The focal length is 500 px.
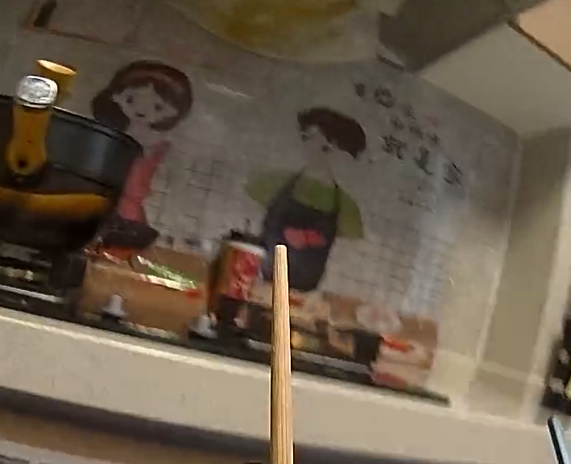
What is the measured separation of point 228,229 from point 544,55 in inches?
29.29

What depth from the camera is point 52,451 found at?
0.351 metres

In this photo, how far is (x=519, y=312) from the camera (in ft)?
3.550

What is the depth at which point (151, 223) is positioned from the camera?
951mm

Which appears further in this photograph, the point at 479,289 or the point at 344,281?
the point at 479,289

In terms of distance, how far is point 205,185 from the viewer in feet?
3.246

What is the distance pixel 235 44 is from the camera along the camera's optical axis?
3.380ft

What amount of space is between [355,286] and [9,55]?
35.56 inches

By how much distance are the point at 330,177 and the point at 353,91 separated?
219 millimetres

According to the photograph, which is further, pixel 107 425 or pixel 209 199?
pixel 209 199

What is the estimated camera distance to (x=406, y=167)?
3.721 feet

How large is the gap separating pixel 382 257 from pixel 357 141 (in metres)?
0.267

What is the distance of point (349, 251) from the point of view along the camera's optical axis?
3.521ft

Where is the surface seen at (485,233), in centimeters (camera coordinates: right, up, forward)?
(50.6, 1.4, 119.6)

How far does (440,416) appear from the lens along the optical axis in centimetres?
43.7

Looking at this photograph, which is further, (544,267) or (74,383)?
(544,267)

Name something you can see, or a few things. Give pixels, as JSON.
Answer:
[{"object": "thin wooden chopstick", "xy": [280, 358]}]

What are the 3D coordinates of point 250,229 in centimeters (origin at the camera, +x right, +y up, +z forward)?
(-7.1, 0.6, 100.9)
